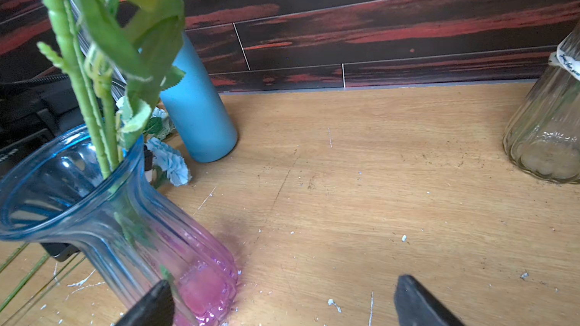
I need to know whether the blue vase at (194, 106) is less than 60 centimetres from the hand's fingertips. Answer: Yes.
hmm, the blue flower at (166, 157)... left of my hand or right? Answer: Left.
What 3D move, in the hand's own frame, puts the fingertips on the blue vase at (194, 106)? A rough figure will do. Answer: Left by 14 centimetres; down by 5 centimetres; forward by 35 centimetres.
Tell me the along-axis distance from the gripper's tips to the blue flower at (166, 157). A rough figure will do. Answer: About 27 centimetres.
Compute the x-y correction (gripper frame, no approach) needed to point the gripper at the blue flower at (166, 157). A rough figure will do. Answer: Left by 17 centimetres; down by 10 centimetres.
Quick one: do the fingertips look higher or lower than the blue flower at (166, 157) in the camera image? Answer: Lower.
